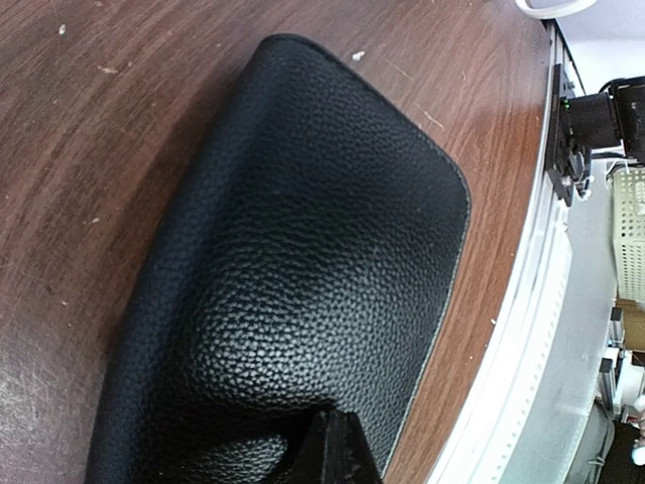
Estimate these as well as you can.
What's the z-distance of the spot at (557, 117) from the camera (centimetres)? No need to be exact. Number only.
29
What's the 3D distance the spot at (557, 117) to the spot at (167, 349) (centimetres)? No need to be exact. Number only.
39
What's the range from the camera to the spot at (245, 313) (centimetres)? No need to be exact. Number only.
8
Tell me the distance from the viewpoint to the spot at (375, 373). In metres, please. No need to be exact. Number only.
0.10
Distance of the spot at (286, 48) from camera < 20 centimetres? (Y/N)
Y.
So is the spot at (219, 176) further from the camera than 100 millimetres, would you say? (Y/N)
N.
